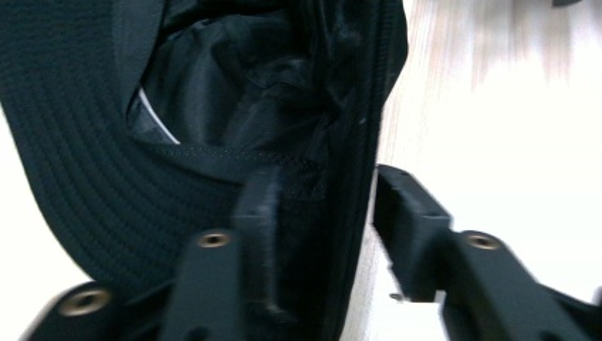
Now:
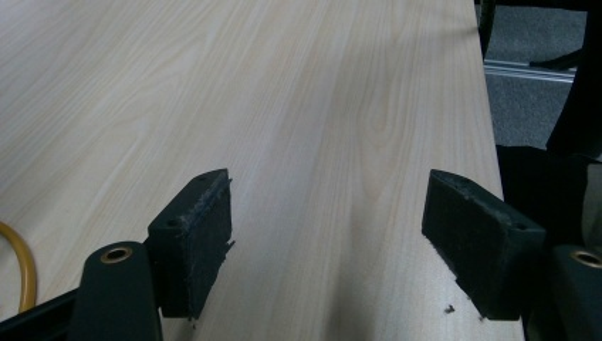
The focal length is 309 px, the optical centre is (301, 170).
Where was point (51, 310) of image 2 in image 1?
on the gripper
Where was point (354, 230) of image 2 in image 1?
out of view
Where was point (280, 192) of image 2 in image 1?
out of view
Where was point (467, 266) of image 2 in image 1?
on the gripper
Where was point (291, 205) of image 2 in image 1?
out of view
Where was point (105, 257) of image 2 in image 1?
on the gripper
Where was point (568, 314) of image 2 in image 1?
on the gripper
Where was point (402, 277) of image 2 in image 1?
out of view
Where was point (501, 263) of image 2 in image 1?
on the gripper
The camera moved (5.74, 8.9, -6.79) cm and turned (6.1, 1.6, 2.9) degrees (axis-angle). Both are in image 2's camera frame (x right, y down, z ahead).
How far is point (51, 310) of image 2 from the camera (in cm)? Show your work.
In image 1: it moves with the camera, so can't triangulate
Estimated depth ≈ 6.1 cm
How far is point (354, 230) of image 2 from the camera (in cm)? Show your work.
In image 1: out of view, so can't triangulate
Estimated depth ≈ 16.3 cm
